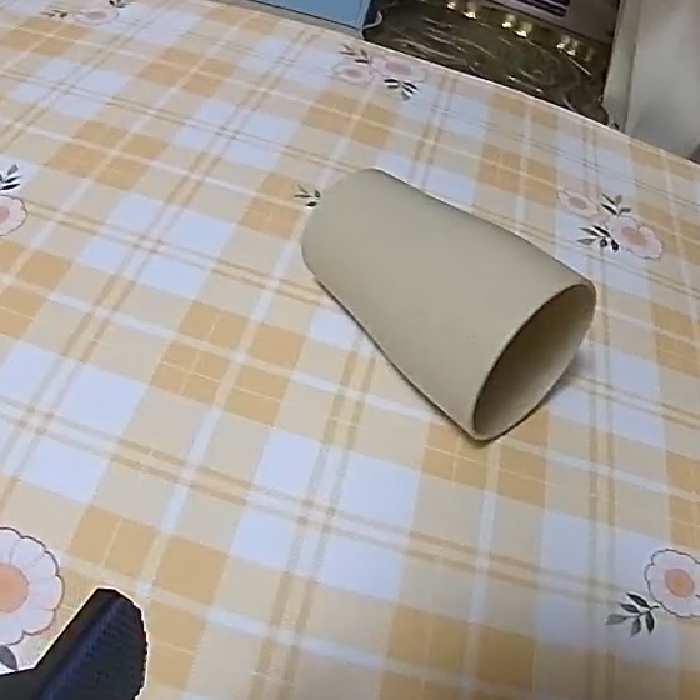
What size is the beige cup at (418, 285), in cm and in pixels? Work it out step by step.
Physical size ≈ 12.0 cm
Opposite edges: (311, 216), (559, 377)
Size in the image = sqrt((559 - 311)^2 + (377 - 216)^2) = 296 px
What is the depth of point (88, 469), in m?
0.235
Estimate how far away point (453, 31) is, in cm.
64.1
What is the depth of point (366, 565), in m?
0.247
